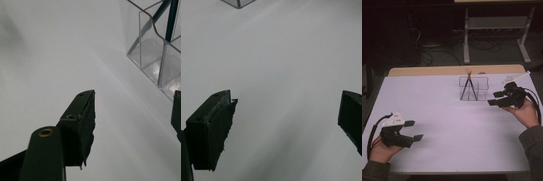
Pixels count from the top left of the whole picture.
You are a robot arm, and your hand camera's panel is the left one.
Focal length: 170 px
Does the dark pencil at (172, 16) lie farther from the camera than the point at (2, 23)? Reply YES or NO. NO
Could you check if the point at (98, 101) is closer to the camera than 400 mm? Reply YES or NO. YES
How far away from the viewer does the point at (130, 72) sit? Tell me briefly. Estimated at 247 mm.
depth from camera for the point at (28, 69)
Tell me briefly. Around 313 mm.
Is distance camera to the point at (58, 97) smaller than 110 mm? Reply YES or NO. NO
